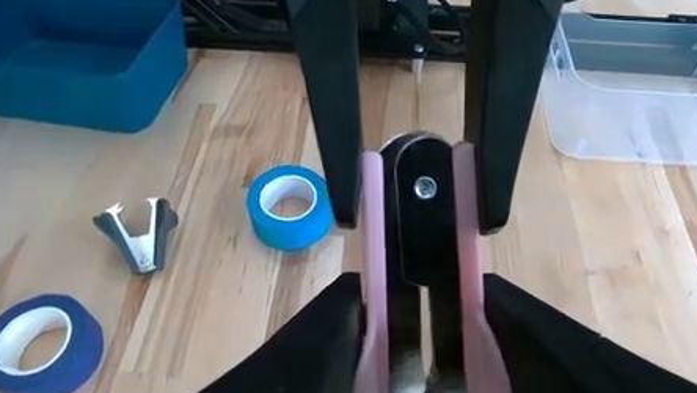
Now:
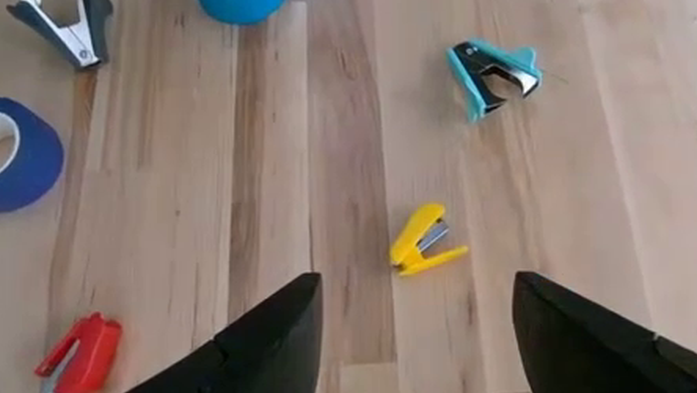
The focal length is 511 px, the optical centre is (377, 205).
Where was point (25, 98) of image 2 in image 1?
[84, 296]
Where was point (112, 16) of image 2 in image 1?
[175, 231]
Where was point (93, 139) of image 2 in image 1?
[133, 340]
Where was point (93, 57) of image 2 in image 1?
[151, 265]
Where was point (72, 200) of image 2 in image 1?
out of view
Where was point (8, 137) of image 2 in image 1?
[59, 329]
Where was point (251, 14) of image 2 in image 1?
[296, 243]
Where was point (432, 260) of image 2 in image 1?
out of view
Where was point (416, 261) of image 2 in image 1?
out of view
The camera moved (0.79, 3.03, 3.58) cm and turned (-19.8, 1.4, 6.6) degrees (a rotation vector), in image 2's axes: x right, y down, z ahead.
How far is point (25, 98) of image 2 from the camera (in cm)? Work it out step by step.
In image 1: (84, 296)
Lens distortion: small
Corrected for the turn = (84, 296) rotated by (19.8, -1.4, -6.6) degrees = (73, 152)
Disparity in y = 152 - 98 = 54 px
Pixels from centre = 152 - 205 = -53 px
Depth = (focal length * move down - pixels from centre * move ahead) / disparity = (511 * 3.03 - (-53) * 3.58) / 54 = (1548.33 - (-189.74)) / 54 = 1738.07 / 54 = 32.2 cm
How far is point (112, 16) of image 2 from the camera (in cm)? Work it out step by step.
In image 1: (175, 231)
Lens distortion: small
Corrected for the turn = (175, 231) rotated by (19.8, -1.4, -6.6) degrees = (147, 75)
Disparity in y = 75 - 16 = 59 px
Pixels from centre = 75 - 205 = -130 px
Depth = (focal length * move down - pixels from centre * move ahead) / disparity = (511 * 3.03 - (-130) * 3.58) / 59 = (1548.33 - (-465.4)) / 59 = 2013.73 / 59 = 34.1 cm
